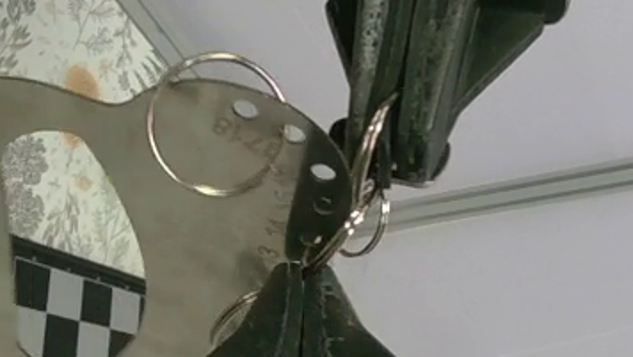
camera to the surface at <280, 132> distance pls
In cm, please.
14.7 cm.
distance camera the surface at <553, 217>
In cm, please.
It's roughly 99.6 cm from the lens.
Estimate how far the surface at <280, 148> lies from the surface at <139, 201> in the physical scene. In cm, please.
roughly 3.0 cm
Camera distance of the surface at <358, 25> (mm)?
Close to 143 mm.
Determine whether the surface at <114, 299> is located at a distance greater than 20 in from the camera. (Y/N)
Y.
